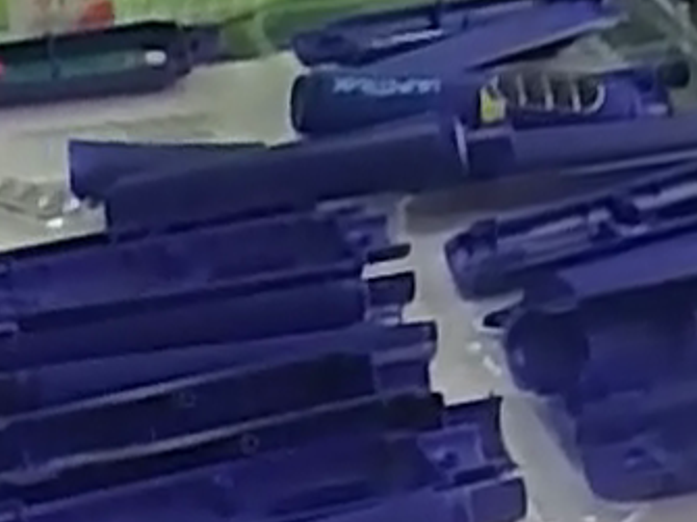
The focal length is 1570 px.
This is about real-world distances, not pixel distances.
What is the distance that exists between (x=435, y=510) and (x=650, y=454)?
8.8cm

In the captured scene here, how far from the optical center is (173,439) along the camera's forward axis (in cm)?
49.8

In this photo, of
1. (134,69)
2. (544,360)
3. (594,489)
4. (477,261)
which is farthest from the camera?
(134,69)

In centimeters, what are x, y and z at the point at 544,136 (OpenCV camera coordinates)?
(8.3, -5.3, 67.1)

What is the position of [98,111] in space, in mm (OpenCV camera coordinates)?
(-119, -71, 756)

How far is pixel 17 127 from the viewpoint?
74.0 centimetres

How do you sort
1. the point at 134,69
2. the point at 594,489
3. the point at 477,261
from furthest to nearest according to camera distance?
the point at 134,69
the point at 477,261
the point at 594,489

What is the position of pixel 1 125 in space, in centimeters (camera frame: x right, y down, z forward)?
(-16.5, -6.4, 75.5)

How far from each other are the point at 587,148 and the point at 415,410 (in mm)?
210

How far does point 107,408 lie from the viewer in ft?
1.687

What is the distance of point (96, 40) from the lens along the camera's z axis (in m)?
0.799

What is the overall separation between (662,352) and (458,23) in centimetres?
30.5

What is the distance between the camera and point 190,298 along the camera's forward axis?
567 mm

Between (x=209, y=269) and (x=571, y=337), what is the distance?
0.136 metres

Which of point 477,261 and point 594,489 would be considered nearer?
point 594,489

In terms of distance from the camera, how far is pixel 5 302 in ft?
1.846

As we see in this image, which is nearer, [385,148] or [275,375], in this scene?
[275,375]

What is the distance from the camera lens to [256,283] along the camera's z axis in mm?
573

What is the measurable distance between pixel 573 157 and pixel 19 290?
0.243m

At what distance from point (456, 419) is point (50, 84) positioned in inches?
13.31

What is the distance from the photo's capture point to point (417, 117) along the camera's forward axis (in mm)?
655

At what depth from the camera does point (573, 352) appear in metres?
0.546

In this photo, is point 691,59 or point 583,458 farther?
point 691,59
